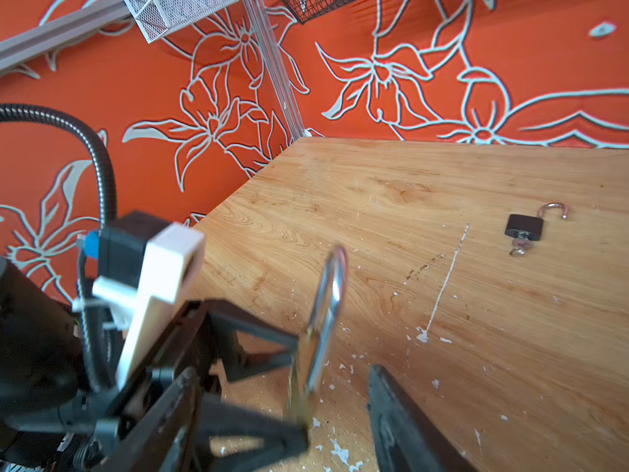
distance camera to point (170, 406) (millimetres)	71
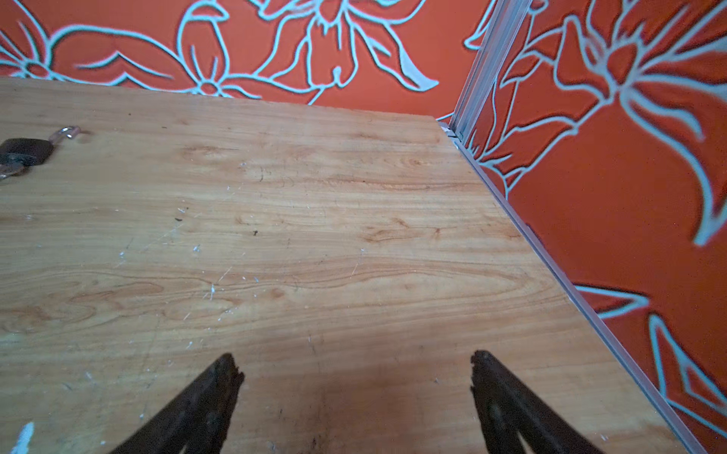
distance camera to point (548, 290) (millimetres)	237
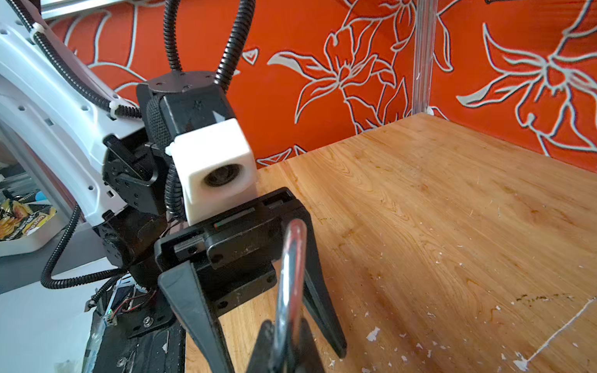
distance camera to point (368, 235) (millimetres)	448
